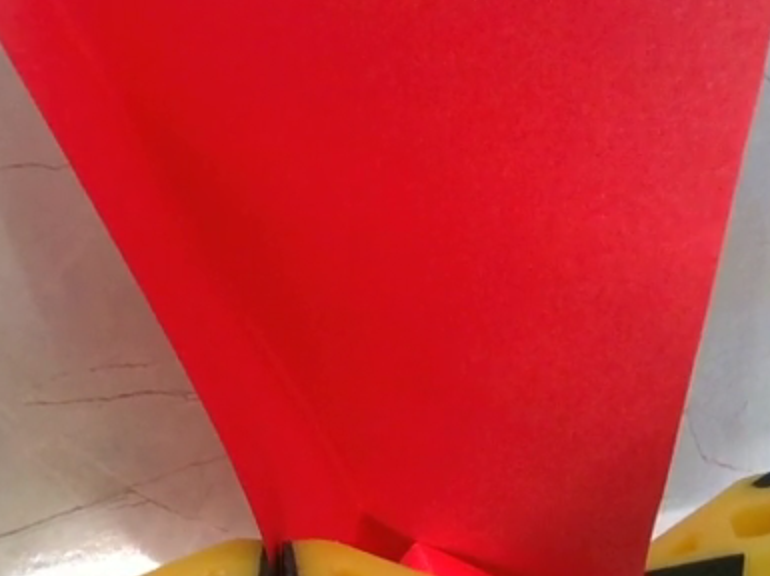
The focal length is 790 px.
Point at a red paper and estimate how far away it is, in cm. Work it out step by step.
Pixel: (401, 149)
Edge pixels: (42, 113), (714, 268)
Size in the image = √((714 − 42)² + (268 − 113)²) = 690 px
Real size ≈ 8.5 cm
Distance = focal length × real size / size in the image = 790 × 8.5 / 690 = 9.7 cm
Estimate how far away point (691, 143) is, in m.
0.083
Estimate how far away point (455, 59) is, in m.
0.086
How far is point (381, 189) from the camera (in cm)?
9.6
